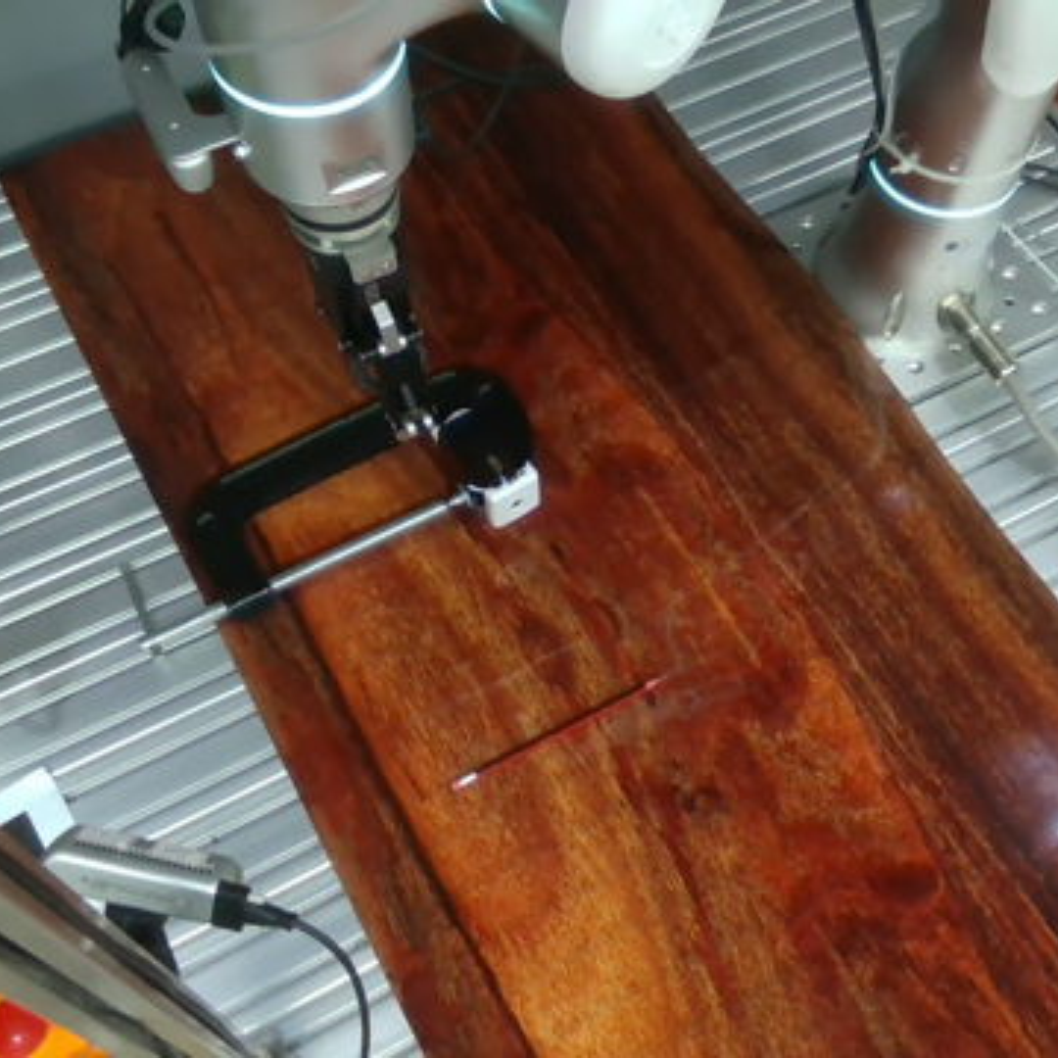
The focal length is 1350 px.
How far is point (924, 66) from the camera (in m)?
0.986
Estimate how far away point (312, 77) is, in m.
0.660
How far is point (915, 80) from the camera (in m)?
1.000
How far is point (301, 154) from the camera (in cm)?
70.5
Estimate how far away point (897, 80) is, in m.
1.024
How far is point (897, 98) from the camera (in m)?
1.027
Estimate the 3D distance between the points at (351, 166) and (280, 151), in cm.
3.7
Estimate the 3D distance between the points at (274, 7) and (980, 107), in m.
0.557
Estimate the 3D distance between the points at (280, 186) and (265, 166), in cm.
1.4
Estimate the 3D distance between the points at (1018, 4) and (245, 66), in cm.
50.8
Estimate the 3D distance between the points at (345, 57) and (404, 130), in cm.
8.2
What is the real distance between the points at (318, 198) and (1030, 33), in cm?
49.3
